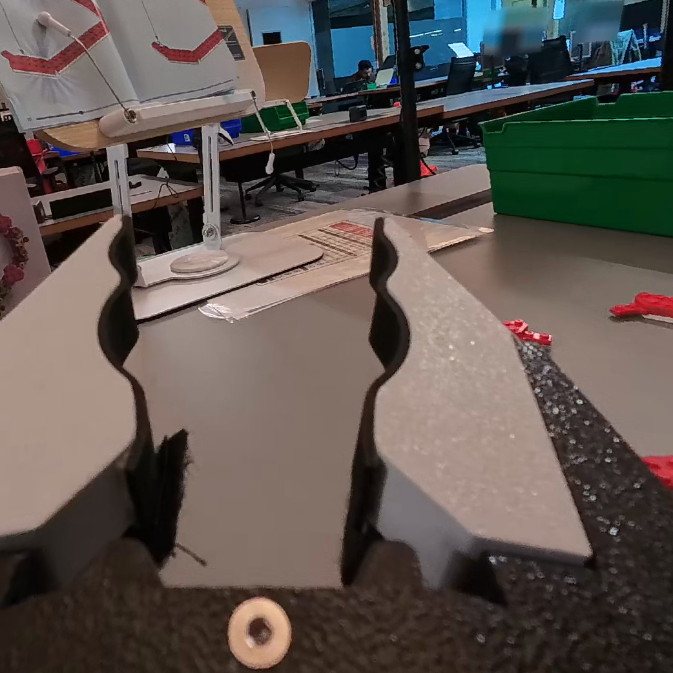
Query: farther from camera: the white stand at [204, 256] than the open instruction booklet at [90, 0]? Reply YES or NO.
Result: YES
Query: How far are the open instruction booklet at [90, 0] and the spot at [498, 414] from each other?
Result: around 17.6 inches
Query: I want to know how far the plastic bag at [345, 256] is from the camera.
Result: around 20.9 inches
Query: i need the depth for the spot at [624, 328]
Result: around 14.1 inches
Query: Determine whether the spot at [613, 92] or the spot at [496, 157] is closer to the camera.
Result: the spot at [496, 157]
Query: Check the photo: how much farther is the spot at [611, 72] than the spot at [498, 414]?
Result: around 144.5 inches
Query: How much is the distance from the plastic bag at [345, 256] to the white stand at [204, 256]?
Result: around 6.0 inches
